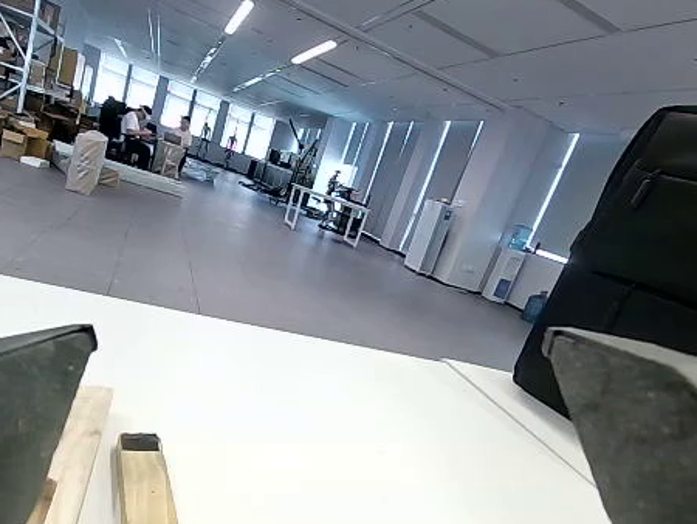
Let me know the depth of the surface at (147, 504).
220 mm

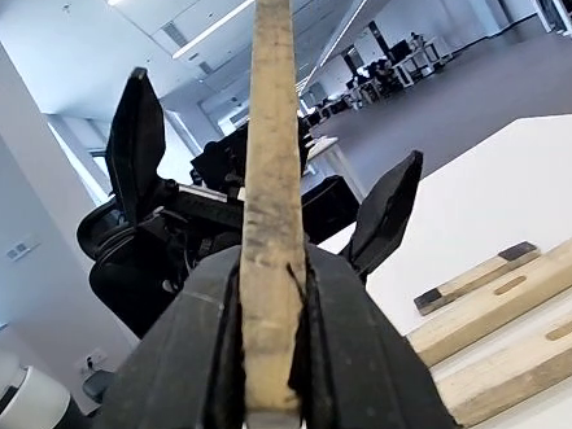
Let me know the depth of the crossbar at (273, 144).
97 mm

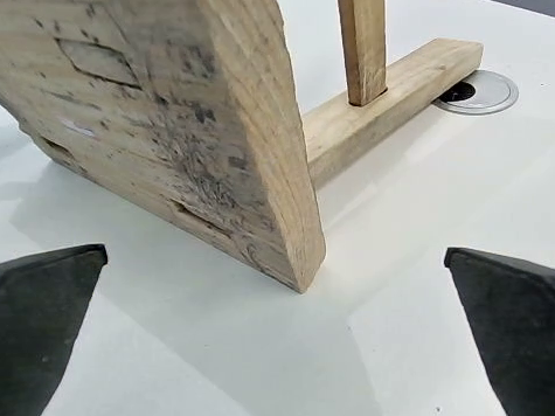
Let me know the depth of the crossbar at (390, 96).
236 mm

